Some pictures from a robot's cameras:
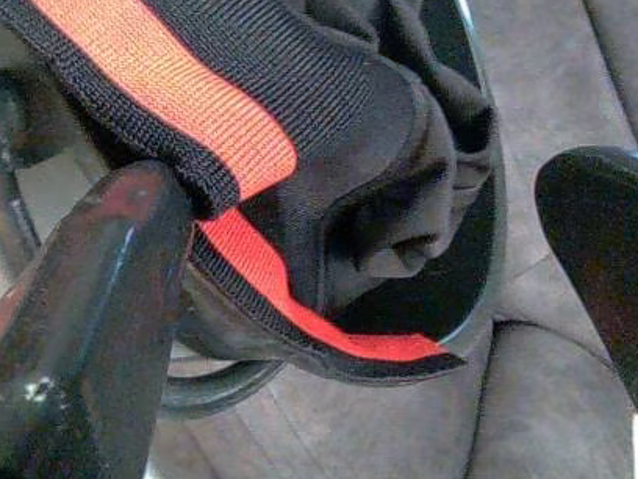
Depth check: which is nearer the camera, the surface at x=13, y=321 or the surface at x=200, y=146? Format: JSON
{"estimate": "surface at x=13, y=321"}
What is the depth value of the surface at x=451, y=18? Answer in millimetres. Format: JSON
{"estimate_mm": 349}
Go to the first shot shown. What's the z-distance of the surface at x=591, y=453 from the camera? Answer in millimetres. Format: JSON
{"estimate_mm": 866}
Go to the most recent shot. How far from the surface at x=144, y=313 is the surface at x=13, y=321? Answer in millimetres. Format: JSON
{"estimate_mm": 15}
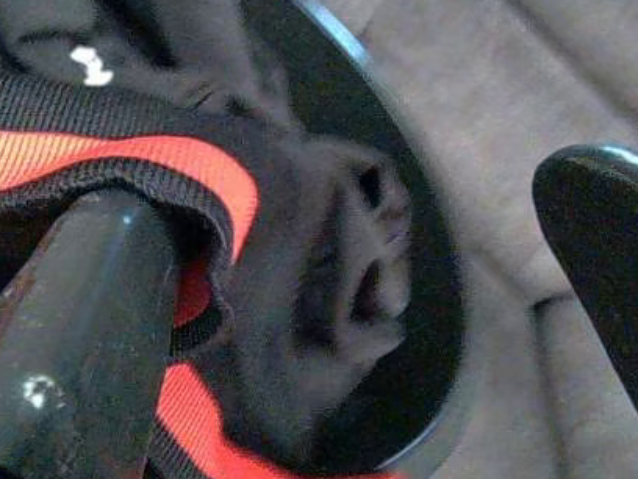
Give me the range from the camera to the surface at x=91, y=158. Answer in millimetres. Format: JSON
{"estimate_mm": 82}
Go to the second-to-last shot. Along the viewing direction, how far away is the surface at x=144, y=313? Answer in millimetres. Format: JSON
{"estimate_mm": 70}
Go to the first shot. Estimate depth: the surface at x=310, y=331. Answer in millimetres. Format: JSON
{"estimate_mm": 144}
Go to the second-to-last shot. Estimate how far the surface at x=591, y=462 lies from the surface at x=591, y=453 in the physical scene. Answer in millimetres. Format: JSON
{"estimate_mm": 17}
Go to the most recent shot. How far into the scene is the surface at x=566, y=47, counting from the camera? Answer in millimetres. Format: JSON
{"estimate_mm": 936}
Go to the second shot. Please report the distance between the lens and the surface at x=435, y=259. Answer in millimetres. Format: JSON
{"estimate_mm": 281}
